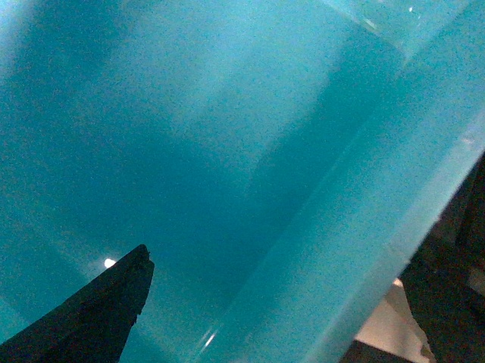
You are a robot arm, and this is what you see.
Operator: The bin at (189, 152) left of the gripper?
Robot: yes
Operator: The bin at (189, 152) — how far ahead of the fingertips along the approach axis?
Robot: 7.0 centimetres
